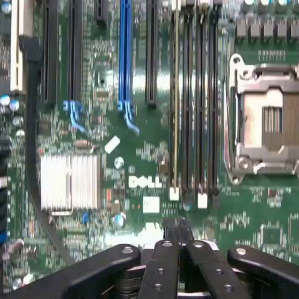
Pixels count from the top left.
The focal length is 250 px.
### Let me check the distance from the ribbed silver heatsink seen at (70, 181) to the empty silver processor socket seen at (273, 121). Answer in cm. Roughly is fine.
17

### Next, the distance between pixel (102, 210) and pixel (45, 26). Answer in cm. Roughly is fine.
15

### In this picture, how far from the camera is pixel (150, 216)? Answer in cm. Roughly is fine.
20

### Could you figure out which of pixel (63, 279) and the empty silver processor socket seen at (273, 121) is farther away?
empty silver processor socket seen at (273, 121)

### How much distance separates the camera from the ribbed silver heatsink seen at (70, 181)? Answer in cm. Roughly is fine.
19

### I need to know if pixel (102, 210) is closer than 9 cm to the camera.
No.

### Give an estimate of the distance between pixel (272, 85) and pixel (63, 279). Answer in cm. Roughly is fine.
19

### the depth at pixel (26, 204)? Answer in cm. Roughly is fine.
20

